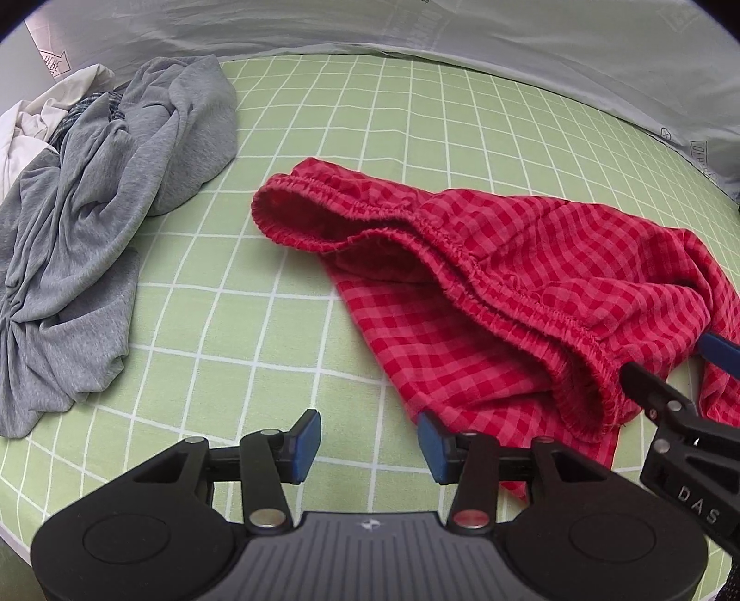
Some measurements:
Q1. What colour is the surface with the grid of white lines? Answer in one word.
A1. Green

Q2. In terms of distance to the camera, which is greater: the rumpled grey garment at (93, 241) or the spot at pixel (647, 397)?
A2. the rumpled grey garment at (93, 241)

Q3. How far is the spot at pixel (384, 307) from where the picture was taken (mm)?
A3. approx. 201 mm

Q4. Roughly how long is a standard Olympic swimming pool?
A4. An Olympic swimming pool is 50 metres long.

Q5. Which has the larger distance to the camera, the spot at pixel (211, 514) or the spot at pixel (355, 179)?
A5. the spot at pixel (355, 179)

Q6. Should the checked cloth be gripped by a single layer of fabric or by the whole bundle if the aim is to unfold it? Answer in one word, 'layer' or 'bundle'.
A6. Layer

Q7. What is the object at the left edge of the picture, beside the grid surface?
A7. It is a crumpled pile of cloth, mostly grey.

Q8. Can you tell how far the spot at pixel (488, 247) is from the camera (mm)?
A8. approx. 193 mm

